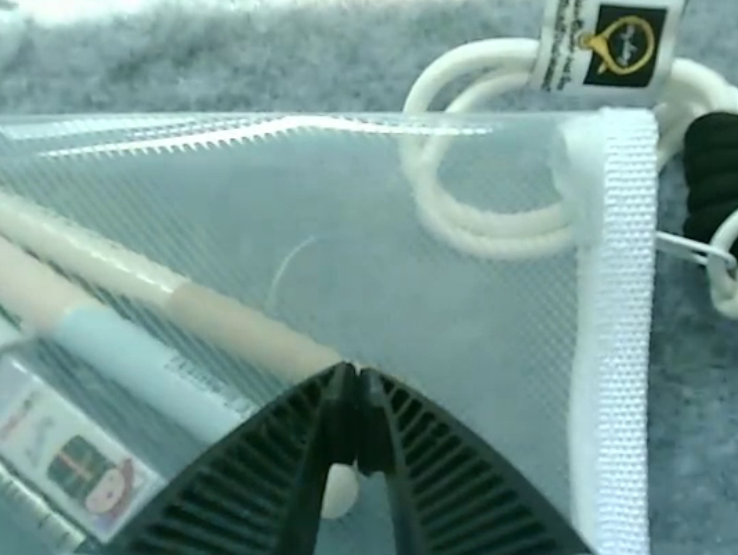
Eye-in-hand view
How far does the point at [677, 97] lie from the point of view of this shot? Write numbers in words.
Fifteen centimetres
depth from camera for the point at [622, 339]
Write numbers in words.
Fourteen centimetres
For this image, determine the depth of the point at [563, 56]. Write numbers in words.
Fifteen centimetres
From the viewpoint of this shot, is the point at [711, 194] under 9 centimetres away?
No
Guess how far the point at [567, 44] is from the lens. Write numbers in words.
Fifteen centimetres
